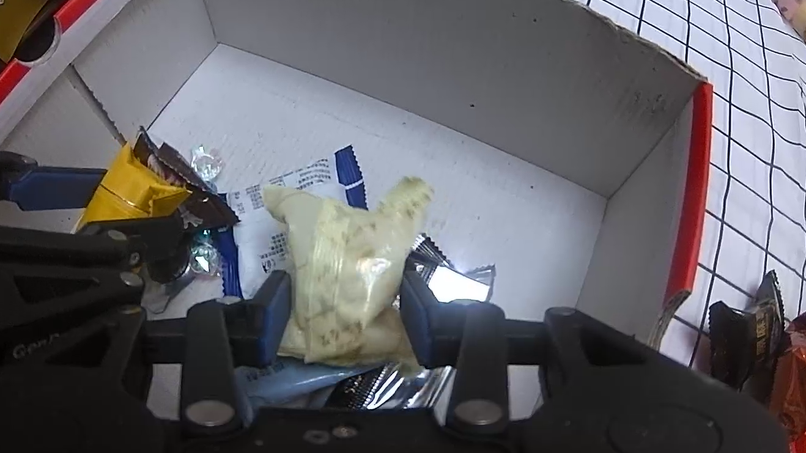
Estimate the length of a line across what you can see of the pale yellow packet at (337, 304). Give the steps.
Real size ≈ 5.1 cm
Endpoints: (333, 365), (346, 204)
Size in pixels = √((346 − 333)² + (365 − 204)²) = 162 px
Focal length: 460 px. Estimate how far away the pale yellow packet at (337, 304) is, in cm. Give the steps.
Depth = focal length × real size ÷ size in pixels = 460 × 5.1 ÷ 162 = 14.5 cm
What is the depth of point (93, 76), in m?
0.209
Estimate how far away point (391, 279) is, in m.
0.133
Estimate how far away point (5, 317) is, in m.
0.071
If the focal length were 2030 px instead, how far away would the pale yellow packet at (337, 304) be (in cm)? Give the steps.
Depth = focal length × real size ÷ size in pixels = 2030 × 5.1 ÷ 162 = 63.9 cm
